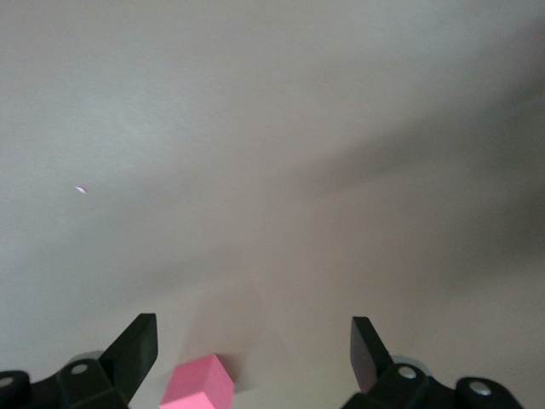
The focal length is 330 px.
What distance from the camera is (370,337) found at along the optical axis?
12.9cm

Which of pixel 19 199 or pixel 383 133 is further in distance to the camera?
pixel 19 199

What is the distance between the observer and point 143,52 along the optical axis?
305 mm

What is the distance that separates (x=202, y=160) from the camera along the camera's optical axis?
0.34m

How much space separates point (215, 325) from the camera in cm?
40.6

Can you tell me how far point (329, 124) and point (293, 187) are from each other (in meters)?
0.07

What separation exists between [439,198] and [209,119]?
9.90 inches

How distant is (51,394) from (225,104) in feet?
0.89

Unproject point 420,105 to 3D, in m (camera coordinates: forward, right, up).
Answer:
(0.316, 0.140, 0.099)

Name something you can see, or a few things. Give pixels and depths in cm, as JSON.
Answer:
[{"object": "pinkish-red cube", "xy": [200, 386], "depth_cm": 37.2}]

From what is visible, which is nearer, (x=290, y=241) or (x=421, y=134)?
(x=421, y=134)

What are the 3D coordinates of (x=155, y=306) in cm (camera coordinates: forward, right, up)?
(39.8, -14.5, -11.9)

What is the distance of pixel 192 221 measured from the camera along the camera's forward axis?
36.0 centimetres

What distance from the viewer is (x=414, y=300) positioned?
0.39 meters

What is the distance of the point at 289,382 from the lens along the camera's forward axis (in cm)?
43.3

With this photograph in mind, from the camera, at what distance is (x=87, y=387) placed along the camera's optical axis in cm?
9.6

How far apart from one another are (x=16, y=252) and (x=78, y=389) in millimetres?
372
